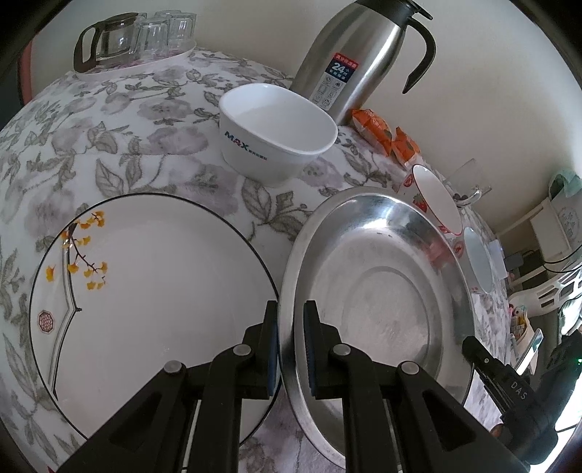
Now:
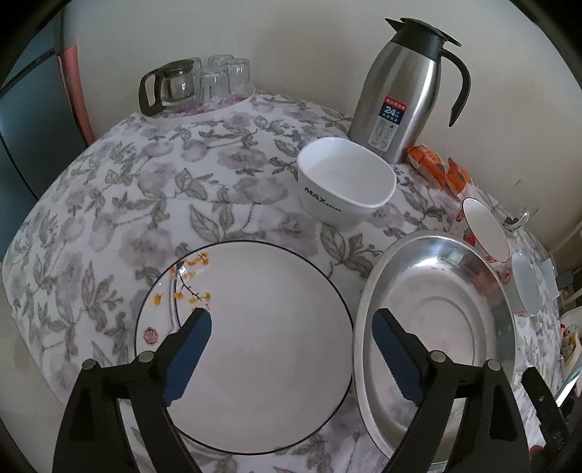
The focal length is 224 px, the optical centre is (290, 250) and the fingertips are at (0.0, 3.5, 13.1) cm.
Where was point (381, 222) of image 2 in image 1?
[317, 180]
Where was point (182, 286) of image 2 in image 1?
[76, 255]
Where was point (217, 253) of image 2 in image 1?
[114, 210]
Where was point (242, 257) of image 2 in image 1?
[143, 213]
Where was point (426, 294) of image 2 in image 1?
[371, 264]
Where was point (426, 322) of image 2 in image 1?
[373, 297]
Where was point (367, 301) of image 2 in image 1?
[297, 269]
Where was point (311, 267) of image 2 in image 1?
[227, 227]
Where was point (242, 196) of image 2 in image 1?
[155, 147]
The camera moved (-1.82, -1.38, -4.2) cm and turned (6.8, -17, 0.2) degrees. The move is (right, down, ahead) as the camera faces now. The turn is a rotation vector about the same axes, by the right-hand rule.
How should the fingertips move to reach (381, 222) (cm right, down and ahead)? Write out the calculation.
Same point in image 1: (317, 180)
Lens distortion: small
With the camera's turn undone = (317, 180) rotated by (-6.8, 17, -0.2) degrees = (387, 204)
Disparity in y = 204 - 222 = -18 px
Pixels from centre = 204 - 250 = -46 px
Depth = (focal length * move down - pixels from centre * move ahead) / disparity = (224 * (-1.38) - (-46) * (-4.2)) / (-18) = (-309.12 - 193.2) / (-18) = -502.32 / (-18) = 27.9 cm
Right of the camera ≈ 12.2 cm
Down from the camera ≈ -3.7 cm
Offset = (right, down, depth) - fingertips = (12.2, -3.7, 27.9) - (0.0, 3.5, 13.1) = (12.2, -7.2, 14.8) cm
Between the fingers? no
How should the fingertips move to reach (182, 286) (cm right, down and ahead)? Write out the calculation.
Same point in image 1: (76, 255)
Lens distortion: too large to triangulate
Estimated depth ≈ 18.7 cm
Right of the camera ≈ -9.8 cm
Down from the camera ≈ 3.3 cm
Offset = (right, down, depth) - fingertips = (-9.8, 3.3, 18.7) - (0.0, 3.5, 13.1) = (-9.8, -0.2, 5.6) cm
Between the fingers? no
